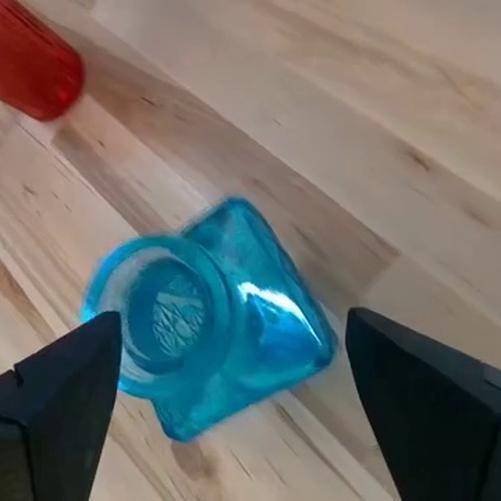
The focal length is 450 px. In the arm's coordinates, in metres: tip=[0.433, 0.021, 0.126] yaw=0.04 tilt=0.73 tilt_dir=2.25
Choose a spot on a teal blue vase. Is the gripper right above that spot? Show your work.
Teal blue vase: pixel (205, 320)
Going straight down, the gripper lands at: (289, 332)
Error right in the picture ≈ -0.017 m
Error up in the picture ≈ 0.003 m
Picture right, in the arm's axes = (cos(yaw), sin(yaw)) = (cos(0.04), sin(0.04)) = (0.999, 0.040)
Picture up, in the arm's axes = (-sin(yaw), cos(yaw)) = (-0.040, 0.999)
Move = error right × picture right + error up × picture up = -0.017 × (0.999, 0.040) + 0.003 × (-0.040, 0.999) = (-0.017, 0.002) m
New position = tip + move = (0.433, 0.021) + (-0.017, 0.002) = (0.416, 0.023) m
Distance to move = √((-0.017)² + 0.002²) = 0.017 m
Lined up (within 0.02 m)? 0.017 < 0.02, so yes
